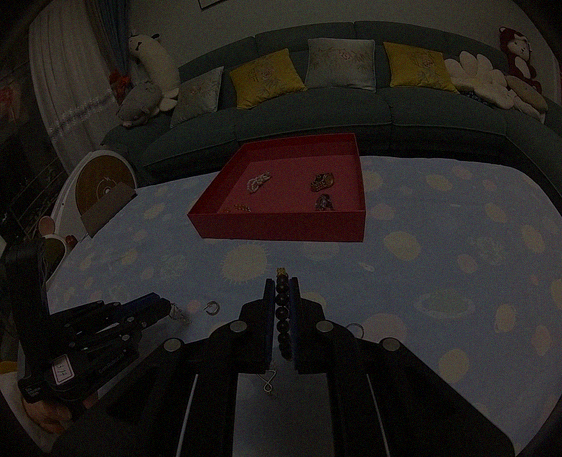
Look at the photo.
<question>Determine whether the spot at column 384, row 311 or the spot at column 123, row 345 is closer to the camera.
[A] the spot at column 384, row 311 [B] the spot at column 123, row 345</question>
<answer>B</answer>
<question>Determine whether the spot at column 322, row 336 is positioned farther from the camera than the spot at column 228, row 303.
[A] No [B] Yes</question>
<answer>A</answer>
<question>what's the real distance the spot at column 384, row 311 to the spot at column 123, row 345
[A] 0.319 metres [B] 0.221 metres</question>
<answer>B</answer>
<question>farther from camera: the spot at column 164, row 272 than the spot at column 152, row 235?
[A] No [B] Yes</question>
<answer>A</answer>
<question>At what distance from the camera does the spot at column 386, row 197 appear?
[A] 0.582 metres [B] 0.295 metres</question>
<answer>B</answer>
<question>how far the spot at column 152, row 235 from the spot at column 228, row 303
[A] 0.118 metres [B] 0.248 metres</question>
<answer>B</answer>
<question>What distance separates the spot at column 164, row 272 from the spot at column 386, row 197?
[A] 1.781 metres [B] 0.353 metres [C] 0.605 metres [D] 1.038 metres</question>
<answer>B</answer>
